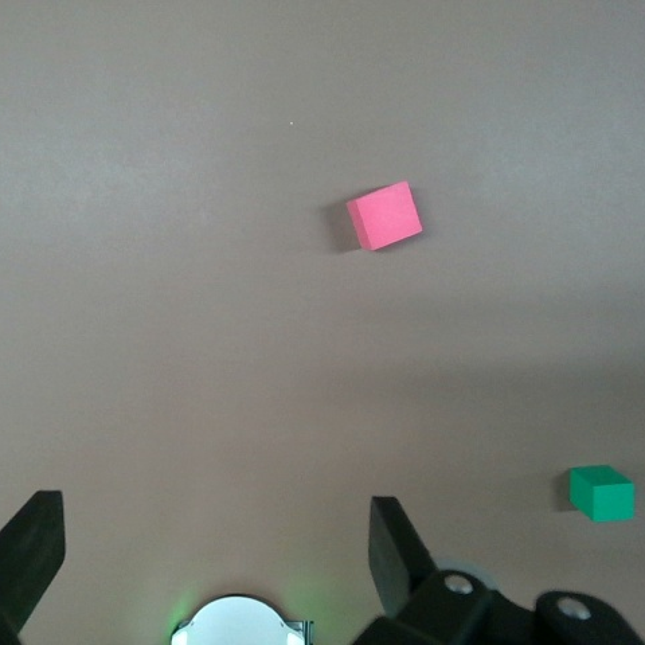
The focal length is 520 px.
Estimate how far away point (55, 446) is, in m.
0.699
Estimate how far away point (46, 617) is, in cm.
75.0
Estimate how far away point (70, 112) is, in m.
0.617
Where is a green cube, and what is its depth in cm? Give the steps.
Position in the image: (599, 491)
Opposite edges: (602, 465), (602, 520)
Size in the image = 520 - 465 = 55 px
True size ≈ 7.0 cm
Depth = focal length × true size / size in the image = 520 × 7.0 / 55 = 66.2 cm
